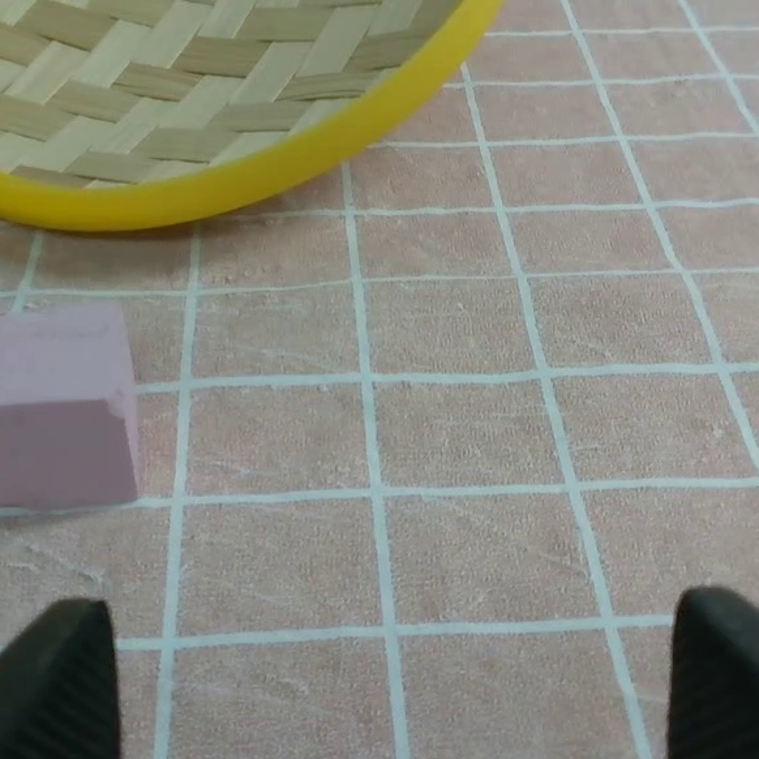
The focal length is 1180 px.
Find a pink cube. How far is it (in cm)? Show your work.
Location: (54, 390)
Opposite edges: (43, 310), (63, 508)
Apparent size = √((63 - 43)² + (508 - 310)²) = 199 px
True size ≈ 4.7 cm
Distance = focal length · true size / apparent size = 1180 · 4.7 / 199 = 27.9 cm
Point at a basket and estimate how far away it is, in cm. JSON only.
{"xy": [158, 42], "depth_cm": 41.4}
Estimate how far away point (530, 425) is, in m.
0.300
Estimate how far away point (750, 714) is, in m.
0.097
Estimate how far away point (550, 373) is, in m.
0.314
